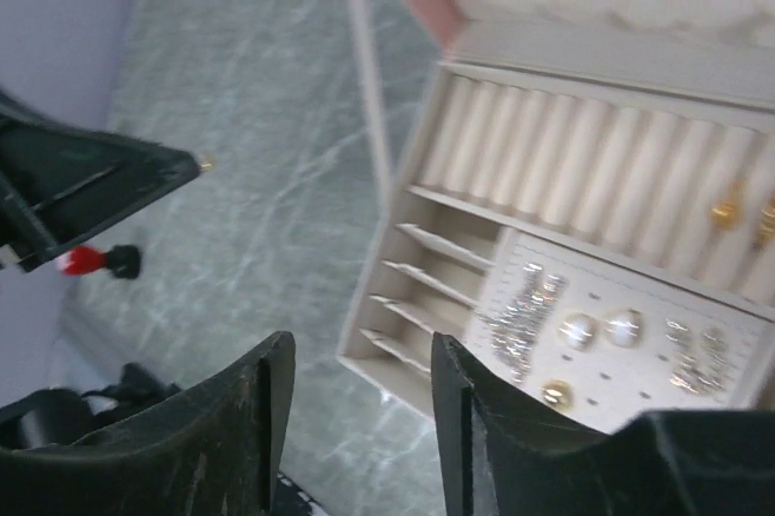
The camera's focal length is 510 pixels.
which way to slide the small gold earring at [724, 212] so it lines up with the gripper, left or right in the photo?
left
In the camera image, which side of the gold stud at [555, 391] is the gripper on: left or right?
left
If the gripper stays perfectly still, does the box at [646, 158] have to move to the right to line up with it?
no
In the image, should the gold stud at [555, 391] move up or down to reach the box at [646, 158]?
up
On the screen, which way vertically is the gold stud at [555, 391] from the small gold earring at [724, 212]? Up or down?
down
